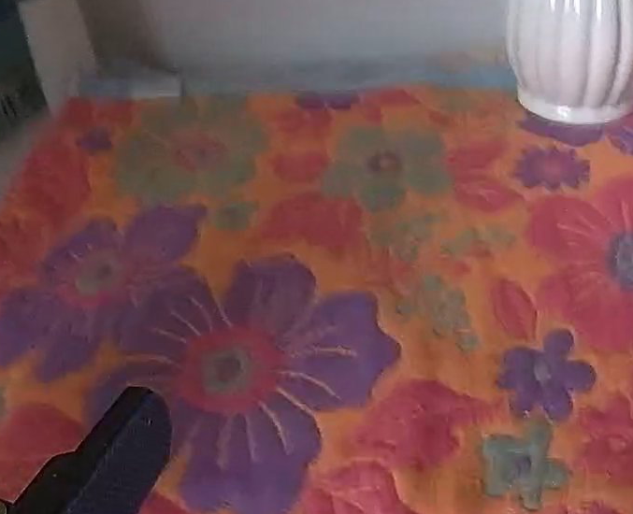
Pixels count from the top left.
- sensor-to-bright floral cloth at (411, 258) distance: 0.22 m
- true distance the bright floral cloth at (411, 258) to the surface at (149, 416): 0.14 m
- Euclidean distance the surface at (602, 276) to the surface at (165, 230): 0.19 m
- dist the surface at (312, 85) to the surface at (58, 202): 0.18 m
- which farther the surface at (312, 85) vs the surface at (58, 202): The surface at (312, 85)
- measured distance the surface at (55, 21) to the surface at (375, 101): 0.23 m
